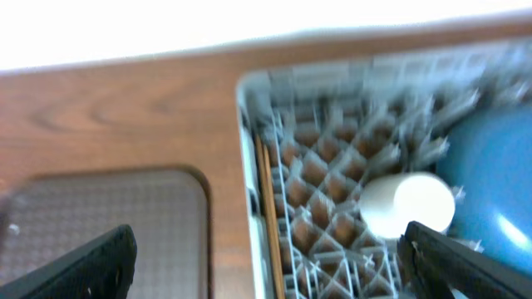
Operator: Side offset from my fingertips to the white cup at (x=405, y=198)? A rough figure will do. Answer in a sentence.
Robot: The left/right gap between the gripper fingers and the white cup at (x=405, y=198) measures 5 inches to the right.
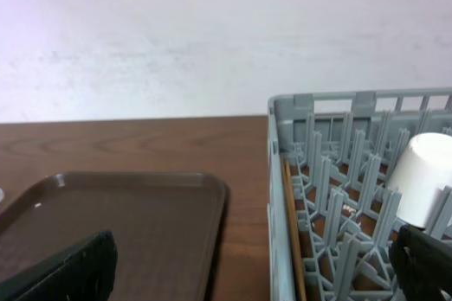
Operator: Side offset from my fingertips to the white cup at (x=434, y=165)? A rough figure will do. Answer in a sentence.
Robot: The left/right gap between the gripper fingers and the white cup at (x=434, y=165) measures 7 inches to the right.
